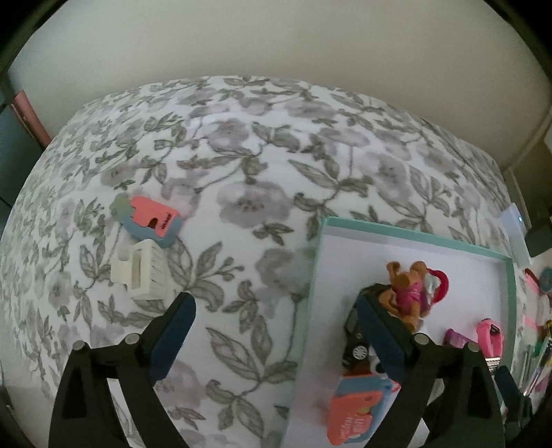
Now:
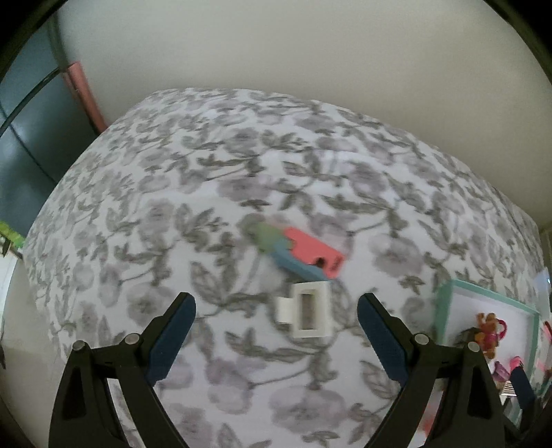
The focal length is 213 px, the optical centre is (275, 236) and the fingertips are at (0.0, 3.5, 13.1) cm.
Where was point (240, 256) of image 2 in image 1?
[108, 233]
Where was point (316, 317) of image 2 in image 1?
[140, 275]
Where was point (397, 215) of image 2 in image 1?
[257, 160]
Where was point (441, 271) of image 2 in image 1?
[324, 213]
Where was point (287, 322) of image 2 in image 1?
[121, 282]
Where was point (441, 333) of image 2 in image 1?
[311, 292]
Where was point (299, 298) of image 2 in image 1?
[132, 259]
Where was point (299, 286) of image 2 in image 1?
[132, 248]
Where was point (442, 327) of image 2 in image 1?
[313, 284]
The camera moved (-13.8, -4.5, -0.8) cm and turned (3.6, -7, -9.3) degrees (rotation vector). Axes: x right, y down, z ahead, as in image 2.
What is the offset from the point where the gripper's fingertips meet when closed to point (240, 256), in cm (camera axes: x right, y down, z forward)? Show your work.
Same point in image 1: (108, 233)
Lens distortion: too large to triangulate
Depth ≈ 23.3 cm
Right of the camera = (x - centre x) · depth / focal length = (240 - 275) · 23.3 / 213 = -3.8 cm
Down from the camera = (y - centre y) · depth / focal length = (256 - 236) · 23.3 / 213 = 2.2 cm
Offset = (right, down, depth) - fingertips = (-3.8, 2.2, 23.3) - (0.0, 3.5, 13.1) = (-3.8, -1.3, 10.2) cm
Between the fingers? no
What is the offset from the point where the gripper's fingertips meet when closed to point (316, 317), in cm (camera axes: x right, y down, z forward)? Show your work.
Same point in image 1: (140, 275)
Lens distortion: too large to triangulate
Depth ≈ 17.5 cm
Right of the camera ≈ 3.6 cm
Down from the camera ≈ 7.1 cm
Offset = (right, down, depth) - fingertips = (3.6, 7.1, 17.5) - (0.0, 3.5, 13.1) = (3.6, 3.6, 4.4) cm
Between the fingers? no
